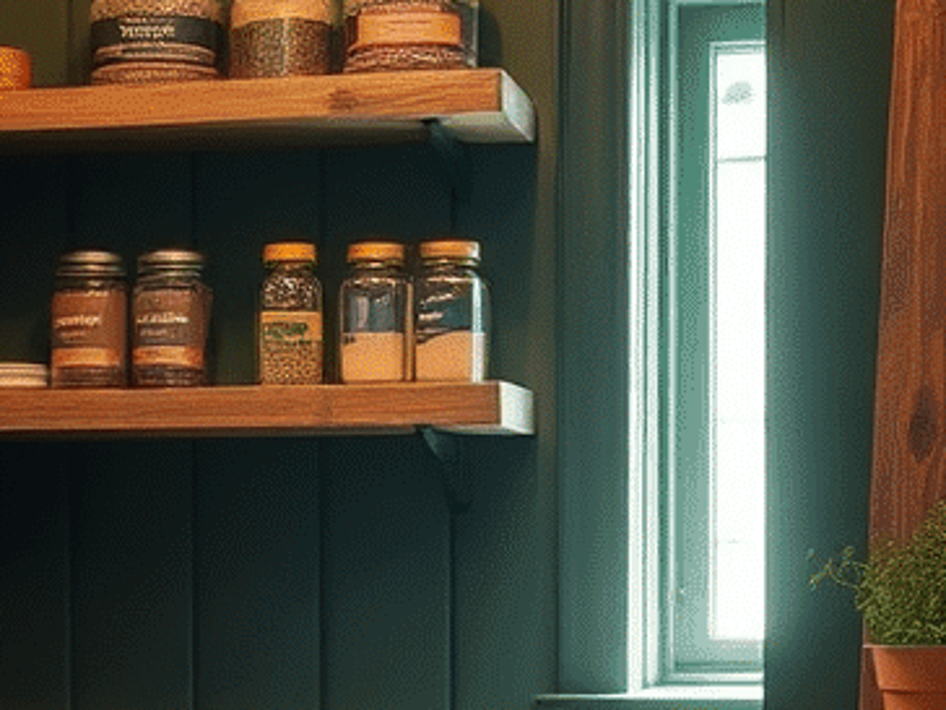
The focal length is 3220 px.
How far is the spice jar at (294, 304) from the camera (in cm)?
305.9
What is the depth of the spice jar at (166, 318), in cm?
307.7
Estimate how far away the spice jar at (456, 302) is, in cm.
301.0
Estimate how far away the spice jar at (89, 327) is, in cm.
310.0
